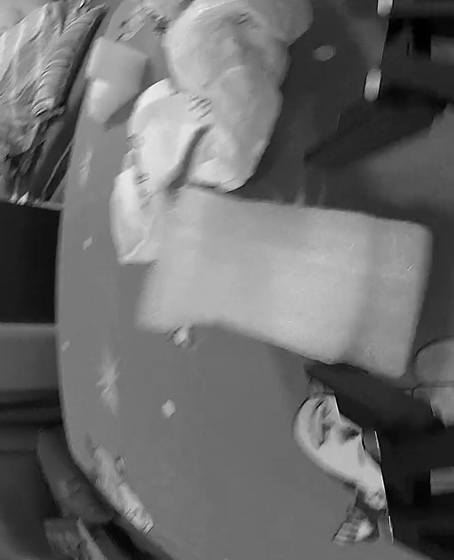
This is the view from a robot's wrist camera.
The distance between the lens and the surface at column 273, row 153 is 15cm.
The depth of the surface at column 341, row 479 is 12cm.
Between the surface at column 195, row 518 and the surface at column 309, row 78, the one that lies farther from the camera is the surface at column 195, row 518.
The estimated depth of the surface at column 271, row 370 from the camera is 15cm.
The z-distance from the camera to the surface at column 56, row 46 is 93cm.
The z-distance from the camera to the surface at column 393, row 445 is 6cm.
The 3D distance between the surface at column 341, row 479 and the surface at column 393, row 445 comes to 8cm.
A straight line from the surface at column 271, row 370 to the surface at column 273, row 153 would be 11cm long.
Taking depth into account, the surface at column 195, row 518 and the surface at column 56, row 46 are 161cm apart.
